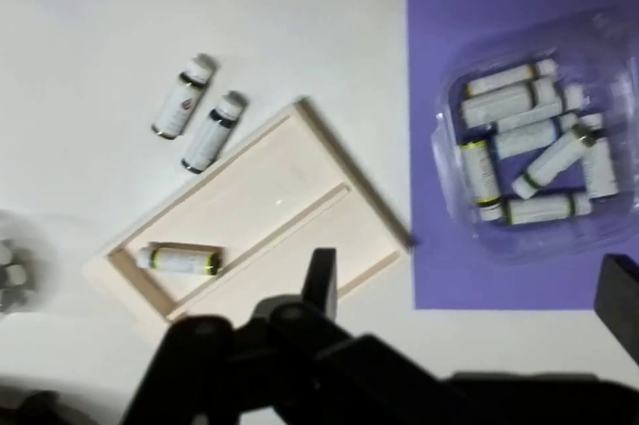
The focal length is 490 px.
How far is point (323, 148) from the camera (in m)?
0.457
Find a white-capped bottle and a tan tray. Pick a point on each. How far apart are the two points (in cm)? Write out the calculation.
White-capped bottle: at (218, 127), depth ~ 44.8 cm
Tan tray: at (283, 202), depth ~ 48.6 cm
Difference in the image plane ~ 8.6 cm
Depth difference = 48.6 - 44.8 = 3.8 cm
Total distance = sqrt(difference in the image plane**2 + depth difference**2) = sqrt(8.6**2 + 3.8**2) = 9.4 cm
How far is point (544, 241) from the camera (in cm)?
47.3
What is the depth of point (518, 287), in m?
0.500
